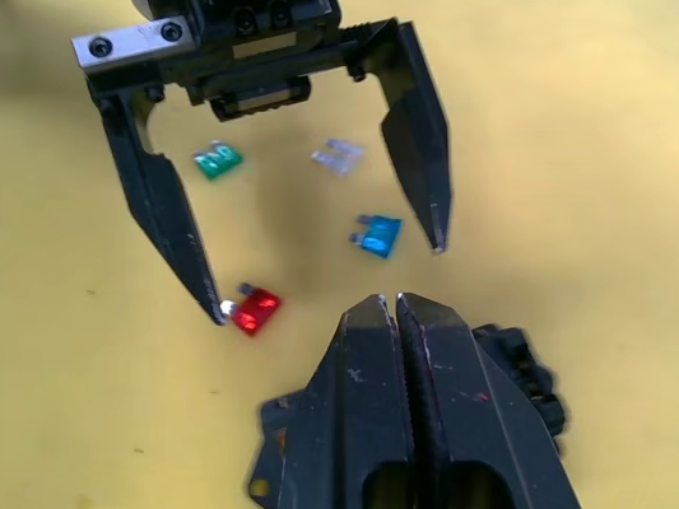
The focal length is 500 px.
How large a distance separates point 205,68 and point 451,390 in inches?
5.19

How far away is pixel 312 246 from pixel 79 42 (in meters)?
0.111

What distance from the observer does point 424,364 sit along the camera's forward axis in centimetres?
7.1

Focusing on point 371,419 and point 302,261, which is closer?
point 371,419

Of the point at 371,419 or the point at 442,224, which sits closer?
the point at 371,419

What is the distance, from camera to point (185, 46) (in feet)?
0.469

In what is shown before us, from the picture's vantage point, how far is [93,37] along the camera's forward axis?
13.8 centimetres

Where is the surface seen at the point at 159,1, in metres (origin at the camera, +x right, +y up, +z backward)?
(-0.056, 0.078, -0.155)

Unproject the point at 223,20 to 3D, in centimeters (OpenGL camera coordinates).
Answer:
(-3.2, 6.5, -14.0)

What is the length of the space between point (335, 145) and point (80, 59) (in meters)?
0.125

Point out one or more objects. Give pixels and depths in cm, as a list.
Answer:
- green fuse (215, 159): 22.9 cm
- grey fuse (336, 157): 23.7 cm

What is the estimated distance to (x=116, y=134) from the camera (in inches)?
5.84

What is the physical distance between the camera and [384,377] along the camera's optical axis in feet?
0.224

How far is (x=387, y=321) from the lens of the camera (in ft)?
0.266

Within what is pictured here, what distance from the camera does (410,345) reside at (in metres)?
0.078

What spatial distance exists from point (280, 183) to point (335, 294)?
0.061m

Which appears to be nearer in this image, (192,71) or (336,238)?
(192,71)

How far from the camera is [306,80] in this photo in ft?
0.602
